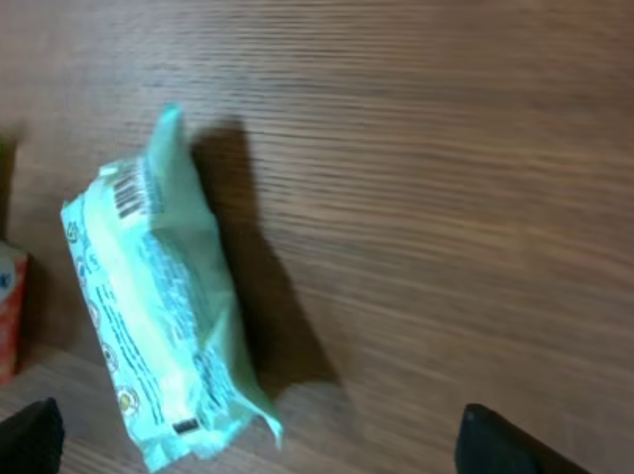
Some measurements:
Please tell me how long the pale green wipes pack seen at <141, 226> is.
4.5 inches

